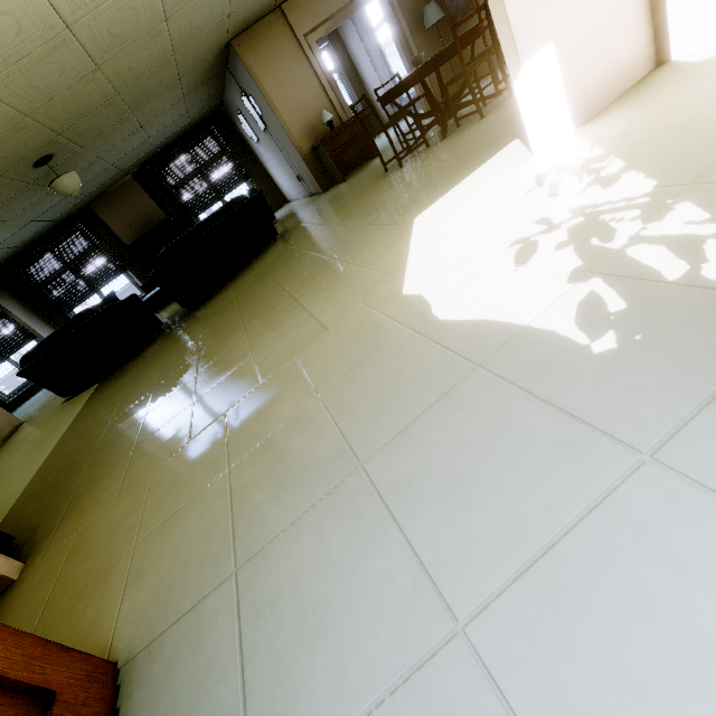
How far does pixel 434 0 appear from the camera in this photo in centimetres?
648

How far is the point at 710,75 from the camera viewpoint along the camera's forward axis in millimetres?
1777

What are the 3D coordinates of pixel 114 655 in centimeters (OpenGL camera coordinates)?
(-76, -93, -112)

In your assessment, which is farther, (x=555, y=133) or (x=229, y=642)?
(x=555, y=133)

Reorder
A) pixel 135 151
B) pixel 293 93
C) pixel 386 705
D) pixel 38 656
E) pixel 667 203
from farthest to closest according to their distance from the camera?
pixel 135 151 > pixel 293 93 > pixel 667 203 > pixel 38 656 > pixel 386 705

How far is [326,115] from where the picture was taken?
6559 millimetres

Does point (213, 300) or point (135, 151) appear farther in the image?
point (135, 151)

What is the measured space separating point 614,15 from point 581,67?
0.33 m

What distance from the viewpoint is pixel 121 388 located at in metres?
4.12

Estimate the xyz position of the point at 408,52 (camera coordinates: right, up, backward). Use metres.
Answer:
(1.01, 6.06, -7.09)

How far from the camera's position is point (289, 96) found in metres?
6.63

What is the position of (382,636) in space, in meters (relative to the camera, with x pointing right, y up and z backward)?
(0.05, -0.58, -0.75)

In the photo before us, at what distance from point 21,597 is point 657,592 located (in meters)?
2.53

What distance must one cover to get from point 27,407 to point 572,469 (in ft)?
38.2

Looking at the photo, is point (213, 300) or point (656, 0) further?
point (213, 300)

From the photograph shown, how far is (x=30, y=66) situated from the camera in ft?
11.5

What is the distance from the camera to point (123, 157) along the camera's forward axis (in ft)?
25.5

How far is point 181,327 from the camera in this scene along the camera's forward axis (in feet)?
16.2

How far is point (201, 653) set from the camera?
95 cm

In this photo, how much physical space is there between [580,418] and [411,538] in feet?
1.63

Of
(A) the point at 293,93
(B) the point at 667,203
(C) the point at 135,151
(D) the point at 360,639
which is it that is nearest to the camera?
(D) the point at 360,639

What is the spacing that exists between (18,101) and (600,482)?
6.00 m

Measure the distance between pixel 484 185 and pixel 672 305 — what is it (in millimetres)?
1797
